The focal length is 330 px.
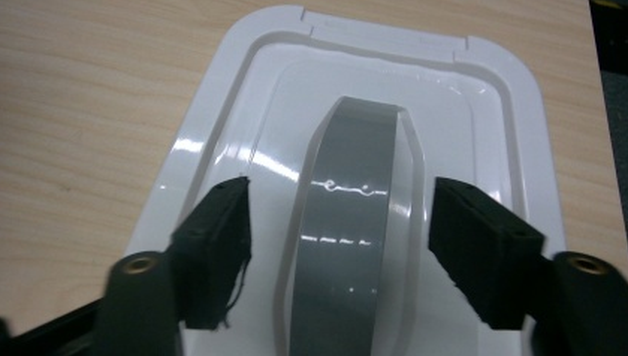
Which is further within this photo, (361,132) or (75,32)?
(75,32)

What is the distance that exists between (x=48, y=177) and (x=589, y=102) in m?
0.280

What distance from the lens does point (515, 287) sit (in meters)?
0.070

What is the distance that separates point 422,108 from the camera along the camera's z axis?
0.164m

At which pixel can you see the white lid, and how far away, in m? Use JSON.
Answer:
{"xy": [222, 148], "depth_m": 0.158}

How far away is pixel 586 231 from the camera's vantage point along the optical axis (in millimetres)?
147

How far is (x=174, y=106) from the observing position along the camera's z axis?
0.549ft

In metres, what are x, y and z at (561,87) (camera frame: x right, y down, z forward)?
(0.139, -0.051, 0.181)

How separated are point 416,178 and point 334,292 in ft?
0.282

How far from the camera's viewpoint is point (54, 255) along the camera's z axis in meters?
0.135

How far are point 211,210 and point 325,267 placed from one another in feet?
0.115

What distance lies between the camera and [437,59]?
0.174 metres

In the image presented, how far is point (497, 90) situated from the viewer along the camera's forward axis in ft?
0.557

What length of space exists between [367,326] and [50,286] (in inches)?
5.02

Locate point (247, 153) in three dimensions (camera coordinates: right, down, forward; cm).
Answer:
(-3.2, -1.2, 15.7)

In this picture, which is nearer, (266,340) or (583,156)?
(266,340)

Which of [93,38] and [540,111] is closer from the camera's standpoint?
[540,111]

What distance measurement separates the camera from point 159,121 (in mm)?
163
